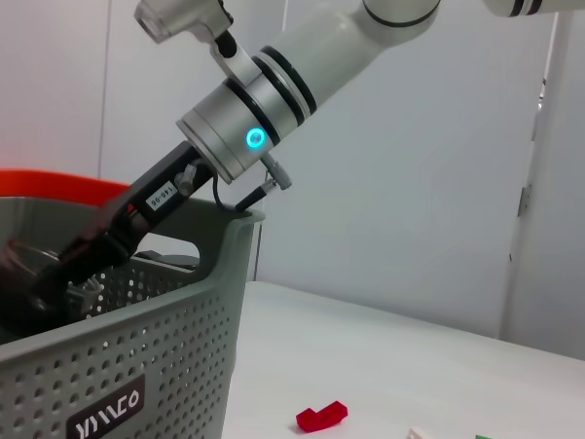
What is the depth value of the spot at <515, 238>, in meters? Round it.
0.87m
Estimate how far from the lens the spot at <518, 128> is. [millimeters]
858mm
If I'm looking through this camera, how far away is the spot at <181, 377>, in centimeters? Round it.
37cm
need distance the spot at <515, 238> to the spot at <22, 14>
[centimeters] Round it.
69cm
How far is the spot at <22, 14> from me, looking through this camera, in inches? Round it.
20in
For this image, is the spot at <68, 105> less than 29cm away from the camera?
no
